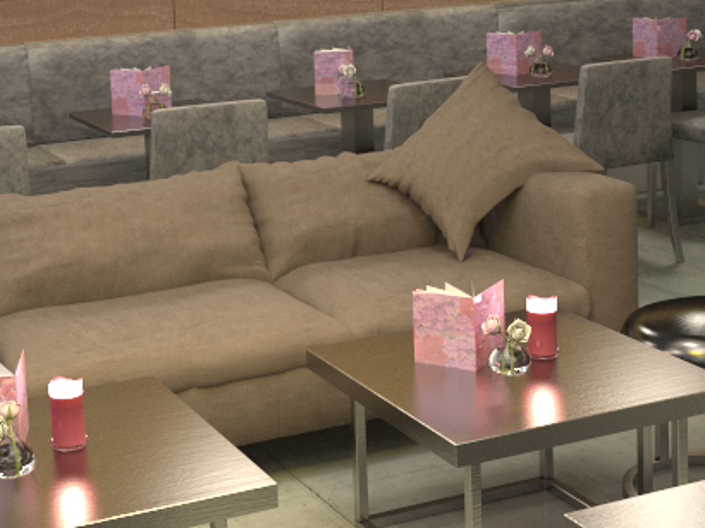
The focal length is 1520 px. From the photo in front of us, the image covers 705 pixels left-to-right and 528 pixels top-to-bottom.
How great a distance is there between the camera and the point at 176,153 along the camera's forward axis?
4.70 metres

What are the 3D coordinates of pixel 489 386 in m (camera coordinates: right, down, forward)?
(0.28, 0.24, 3.20)

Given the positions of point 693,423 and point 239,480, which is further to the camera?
point 693,423

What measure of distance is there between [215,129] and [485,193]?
38.7 inches

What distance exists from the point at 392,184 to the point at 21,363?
5.09 ft

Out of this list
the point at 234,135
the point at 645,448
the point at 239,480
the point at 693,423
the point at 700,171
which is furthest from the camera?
the point at 700,171

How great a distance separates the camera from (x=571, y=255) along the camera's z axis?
4058mm

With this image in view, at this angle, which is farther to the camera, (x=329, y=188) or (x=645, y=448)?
(x=329, y=188)

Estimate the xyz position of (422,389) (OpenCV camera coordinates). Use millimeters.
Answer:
(140, 252, 3188)

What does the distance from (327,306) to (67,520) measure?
1.38 m

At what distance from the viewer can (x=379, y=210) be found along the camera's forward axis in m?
4.23

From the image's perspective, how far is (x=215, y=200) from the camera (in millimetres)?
4097

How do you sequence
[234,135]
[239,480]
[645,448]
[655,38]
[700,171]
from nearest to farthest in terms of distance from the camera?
[239,480] → [645,448] → [234,135] → [655,38] → [700,171]

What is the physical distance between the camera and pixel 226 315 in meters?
3.77

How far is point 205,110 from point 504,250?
1042 mm

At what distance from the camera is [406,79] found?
648cm

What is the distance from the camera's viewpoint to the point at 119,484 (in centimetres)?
275

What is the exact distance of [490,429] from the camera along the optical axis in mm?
2969

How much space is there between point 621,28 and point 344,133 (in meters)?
1.92

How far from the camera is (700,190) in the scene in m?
6.81

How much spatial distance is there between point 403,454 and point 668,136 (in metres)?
2.08

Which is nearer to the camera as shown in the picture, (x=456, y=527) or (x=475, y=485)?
(x=475, y=485)

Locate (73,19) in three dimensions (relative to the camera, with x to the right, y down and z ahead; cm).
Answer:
(-111, -97, 595)
